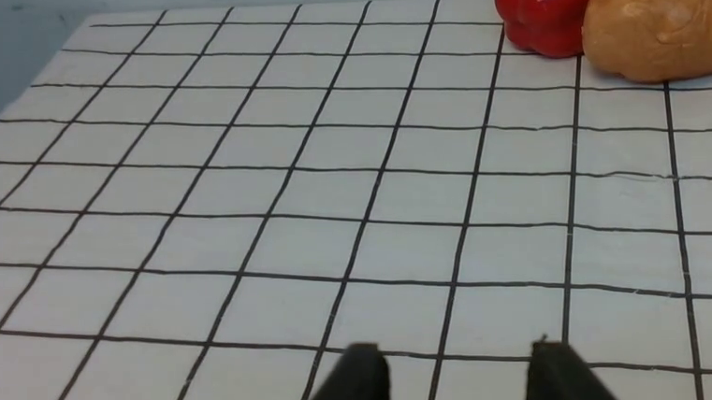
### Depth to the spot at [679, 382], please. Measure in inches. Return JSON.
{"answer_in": 11.6}

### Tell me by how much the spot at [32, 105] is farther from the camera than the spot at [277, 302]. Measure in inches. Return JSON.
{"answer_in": 6.4}

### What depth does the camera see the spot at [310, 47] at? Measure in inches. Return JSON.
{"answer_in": 21.2}

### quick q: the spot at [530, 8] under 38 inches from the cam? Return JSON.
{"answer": true}

